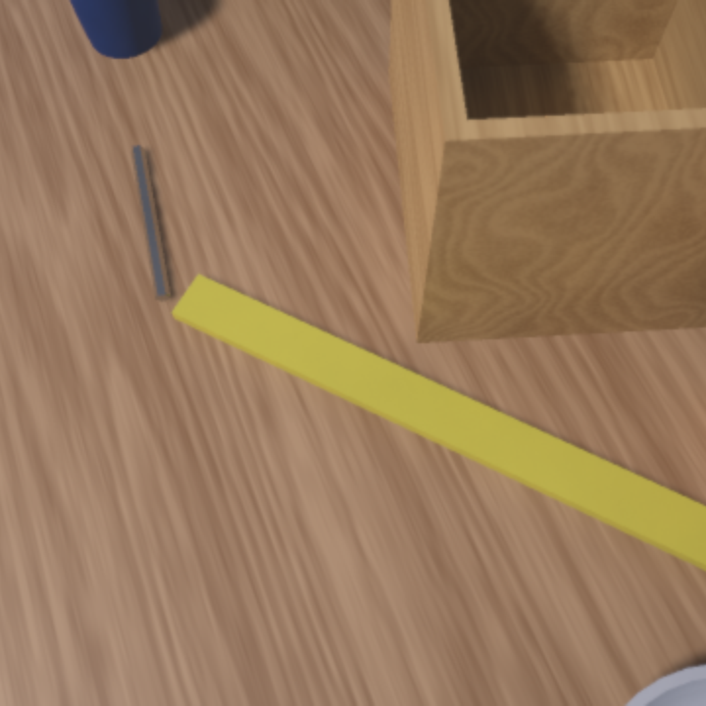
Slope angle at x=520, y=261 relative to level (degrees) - 90°
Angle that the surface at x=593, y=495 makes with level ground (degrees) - 0°
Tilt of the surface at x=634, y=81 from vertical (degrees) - 90°
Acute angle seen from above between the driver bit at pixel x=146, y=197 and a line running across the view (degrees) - 76°
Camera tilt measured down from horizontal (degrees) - 64°
